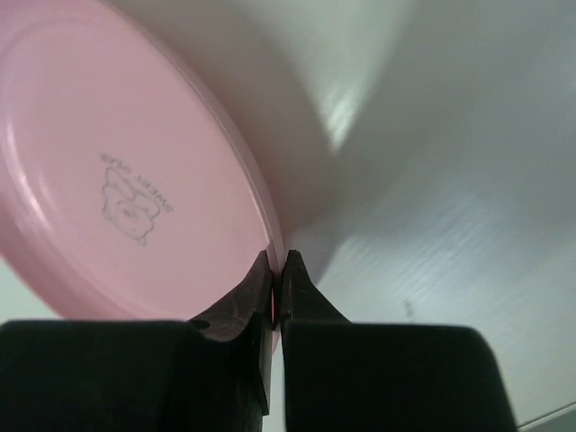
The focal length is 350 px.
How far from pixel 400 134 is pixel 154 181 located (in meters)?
0.11

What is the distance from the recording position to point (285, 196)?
0.15m

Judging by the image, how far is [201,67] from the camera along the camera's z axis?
134mm

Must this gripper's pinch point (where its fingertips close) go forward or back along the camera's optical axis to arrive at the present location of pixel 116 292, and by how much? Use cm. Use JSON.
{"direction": "forward", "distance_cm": 6.2}

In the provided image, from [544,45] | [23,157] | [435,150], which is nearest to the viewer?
[544,45]

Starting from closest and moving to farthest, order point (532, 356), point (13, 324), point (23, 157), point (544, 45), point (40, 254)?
1. point (13, 324)
2. point (544, 45)
3. point (532, 356)
4. point (23, 157)
5. point (40, 254)

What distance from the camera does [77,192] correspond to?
184mm

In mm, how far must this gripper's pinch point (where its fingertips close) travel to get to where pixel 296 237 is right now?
15

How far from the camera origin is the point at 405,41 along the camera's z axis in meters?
0.11

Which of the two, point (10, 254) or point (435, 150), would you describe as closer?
point (435, 150)

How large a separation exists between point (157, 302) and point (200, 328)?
14.9 cm

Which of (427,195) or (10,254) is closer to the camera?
(427,195)

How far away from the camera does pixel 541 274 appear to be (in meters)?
0.13

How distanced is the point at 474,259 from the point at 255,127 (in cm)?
10.1

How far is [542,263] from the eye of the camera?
0.13 meters

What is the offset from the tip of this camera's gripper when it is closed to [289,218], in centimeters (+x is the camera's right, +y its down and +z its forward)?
(0.3, -1.7, 0.7)

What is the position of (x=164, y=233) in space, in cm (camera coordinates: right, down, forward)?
(-6.5, 1.0, 17.4)

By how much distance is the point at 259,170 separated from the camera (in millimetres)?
149

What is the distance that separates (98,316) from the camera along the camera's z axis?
217 mm

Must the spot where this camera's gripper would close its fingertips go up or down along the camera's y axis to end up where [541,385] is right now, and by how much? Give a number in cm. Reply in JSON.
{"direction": "down", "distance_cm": 5.9}

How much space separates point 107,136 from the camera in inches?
6.26

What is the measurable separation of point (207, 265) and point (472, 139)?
0.13 m

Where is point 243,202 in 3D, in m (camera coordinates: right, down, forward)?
(-0.022, -0.004, 0.148)

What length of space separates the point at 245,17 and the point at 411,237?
102mm

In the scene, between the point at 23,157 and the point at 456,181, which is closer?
the point at 456,181

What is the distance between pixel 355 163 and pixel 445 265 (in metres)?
0.06

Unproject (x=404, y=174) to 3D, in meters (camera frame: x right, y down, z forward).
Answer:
(0.040, -0.015, 0.130)
